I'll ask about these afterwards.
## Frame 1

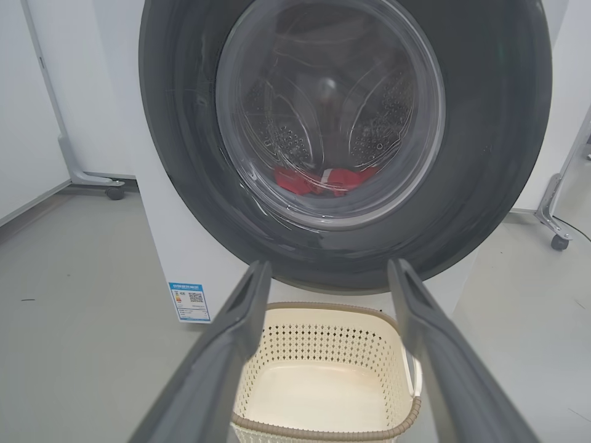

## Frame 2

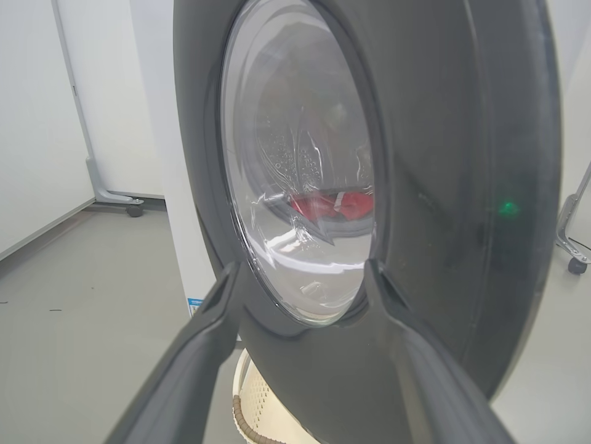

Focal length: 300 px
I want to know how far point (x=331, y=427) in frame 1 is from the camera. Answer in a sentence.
The depth is 412 mm.
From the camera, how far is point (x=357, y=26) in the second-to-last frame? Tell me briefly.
Around 287 mm.
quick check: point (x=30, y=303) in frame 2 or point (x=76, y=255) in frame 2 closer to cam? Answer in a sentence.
Point (x=30, y=303) in frame 2 is the nearer one.
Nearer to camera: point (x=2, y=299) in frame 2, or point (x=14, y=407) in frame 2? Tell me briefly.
Point (x=14, y=407) in frame 2.
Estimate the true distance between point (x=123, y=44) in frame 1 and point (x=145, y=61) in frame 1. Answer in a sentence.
It's about 29 mm.
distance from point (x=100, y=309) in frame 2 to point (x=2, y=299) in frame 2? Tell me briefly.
About 185 mm apart.
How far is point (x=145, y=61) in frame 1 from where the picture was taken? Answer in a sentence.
That's 259 mm.
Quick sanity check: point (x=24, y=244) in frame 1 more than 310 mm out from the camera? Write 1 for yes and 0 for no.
1
